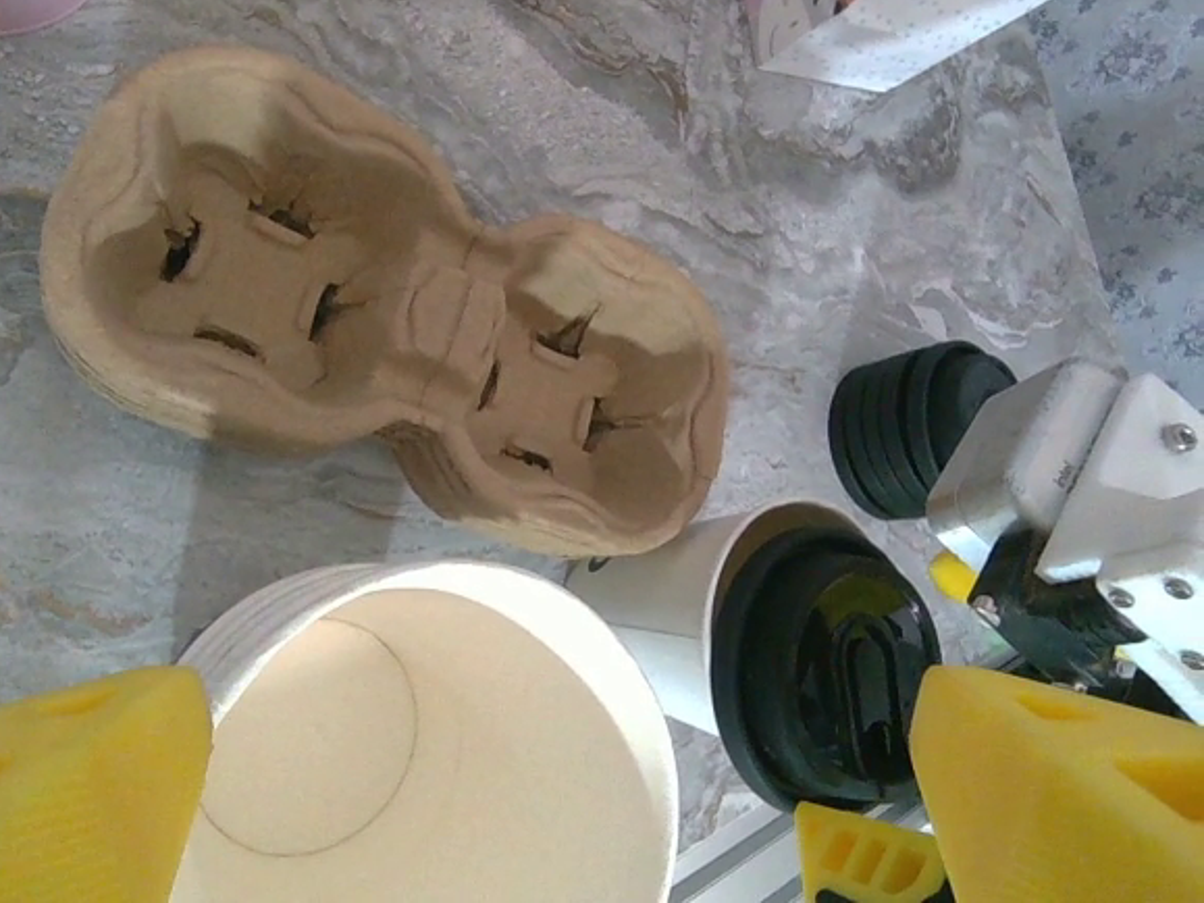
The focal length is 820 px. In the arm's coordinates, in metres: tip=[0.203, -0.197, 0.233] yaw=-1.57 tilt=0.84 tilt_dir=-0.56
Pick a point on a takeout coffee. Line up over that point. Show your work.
Takeout coffee: at (820, 666)
Going straight down, the gripper lands at: (235, 635)
Offset right in the picture ≈ 0.144 m
Offset up in the picture ≈ -0.007 m
Picture right, in the arm's axes = (cos(yaw), sin(yaw)) = (cos(-1.57), sin(-1.57)) = (0.001, -1.000)
Picture up, in the arm's axes = (-sin(yaw), cos(yaw)) = (1.000, 0.001)
Move = offset right × picture right + offset up × picture up = 0.144 × (0.001, -1.000) + (-0.007) × (1.000, 0.001) = (-0.007, -0.144) m
Goal = tip + move = (0.203, -0.197) + (-0.007, -0.144) = (0.196, -0.341) m
Length of the move = √((-0.007)² + (-0.144)²) = 0.144 m
Lined up before the move (within 0.02 m)? 0.144 ≥ 0.02, so no
